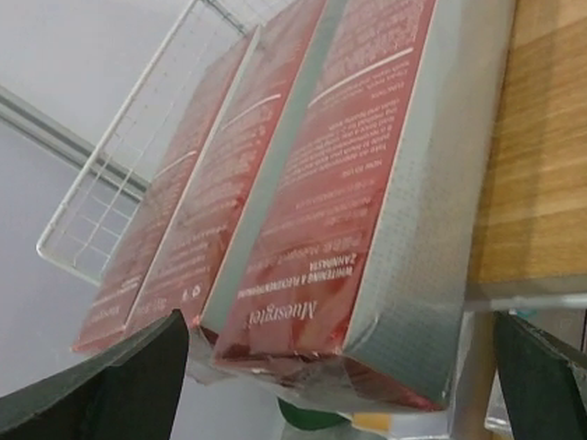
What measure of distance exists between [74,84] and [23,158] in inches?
6.17

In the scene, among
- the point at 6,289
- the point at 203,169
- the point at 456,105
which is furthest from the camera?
the point at 6,289

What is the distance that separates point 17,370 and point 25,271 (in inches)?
4.93

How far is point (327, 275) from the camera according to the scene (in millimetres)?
129

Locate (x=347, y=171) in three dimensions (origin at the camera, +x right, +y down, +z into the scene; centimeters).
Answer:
(1.5, -1.3, 14.9)

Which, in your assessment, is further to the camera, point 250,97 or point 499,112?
point 250,97

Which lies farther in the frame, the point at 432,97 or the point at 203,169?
the point at 203,169

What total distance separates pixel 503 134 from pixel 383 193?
59 millimetres

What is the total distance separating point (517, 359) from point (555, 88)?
8.5 cm

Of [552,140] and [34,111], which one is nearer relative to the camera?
[552,140]

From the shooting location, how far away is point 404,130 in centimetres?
14.0

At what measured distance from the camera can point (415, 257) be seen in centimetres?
13.1

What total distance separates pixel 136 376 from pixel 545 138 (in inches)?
4.88

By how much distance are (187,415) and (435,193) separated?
2.507 ft

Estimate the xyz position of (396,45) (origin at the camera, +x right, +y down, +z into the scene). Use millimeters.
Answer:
(32, -53, 167)

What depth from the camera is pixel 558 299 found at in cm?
12.9

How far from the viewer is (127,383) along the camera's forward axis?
0.111 metres

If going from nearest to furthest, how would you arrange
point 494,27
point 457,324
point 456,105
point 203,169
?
point 457,324, point 456,105, point 494,27, point 203,169

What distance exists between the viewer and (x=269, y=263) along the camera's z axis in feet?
0.508

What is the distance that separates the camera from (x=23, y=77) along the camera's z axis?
69.0 cm

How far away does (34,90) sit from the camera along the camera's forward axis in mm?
707

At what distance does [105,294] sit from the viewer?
0.251 m

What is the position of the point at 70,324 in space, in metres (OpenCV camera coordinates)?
(-0.296, 0.141, 0.752)
